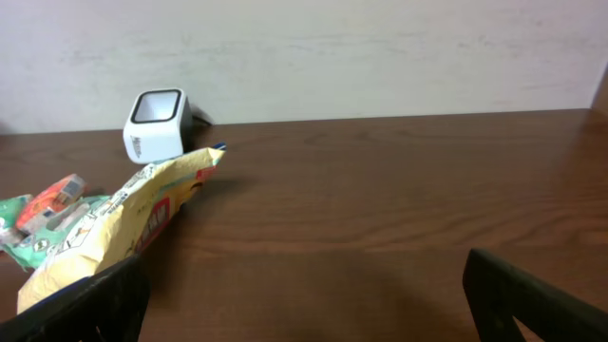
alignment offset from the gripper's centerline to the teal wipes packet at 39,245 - 257 millimetres to the left / 120 millimetres down.
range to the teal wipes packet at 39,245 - 298 millimetres.
